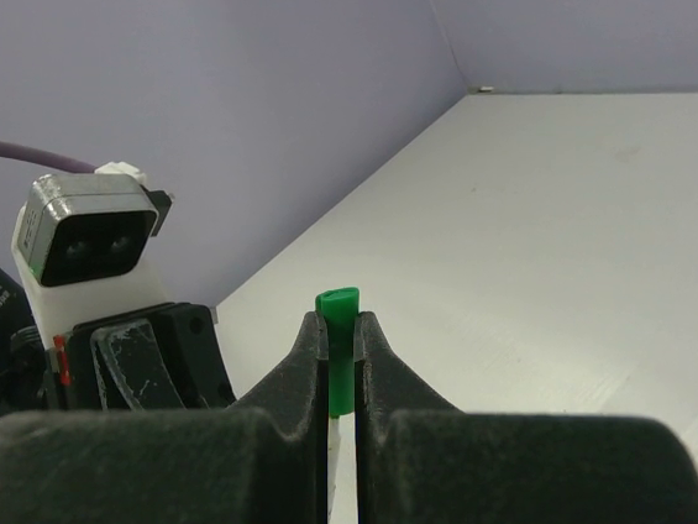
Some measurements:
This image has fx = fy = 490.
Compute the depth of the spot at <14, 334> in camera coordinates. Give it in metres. 0.231 metres
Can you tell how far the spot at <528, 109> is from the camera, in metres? 0.717 metres
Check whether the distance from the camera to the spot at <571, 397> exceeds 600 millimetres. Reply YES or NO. NO
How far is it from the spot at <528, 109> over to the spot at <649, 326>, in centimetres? 44.8 centimetres
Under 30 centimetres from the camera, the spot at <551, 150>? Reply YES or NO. NO
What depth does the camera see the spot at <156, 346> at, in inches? 7.8 inches
